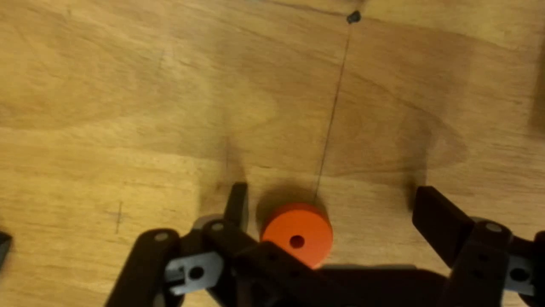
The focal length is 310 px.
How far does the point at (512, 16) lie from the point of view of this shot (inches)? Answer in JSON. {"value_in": 5.5}
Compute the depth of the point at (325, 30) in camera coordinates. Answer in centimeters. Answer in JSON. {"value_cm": 13.9}
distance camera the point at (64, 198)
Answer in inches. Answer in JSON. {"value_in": 6.1}
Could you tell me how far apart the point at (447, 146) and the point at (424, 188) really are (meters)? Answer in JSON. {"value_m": 0.024}
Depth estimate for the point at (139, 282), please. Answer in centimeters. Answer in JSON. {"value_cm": 8.6}
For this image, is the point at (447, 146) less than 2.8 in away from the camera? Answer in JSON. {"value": false}
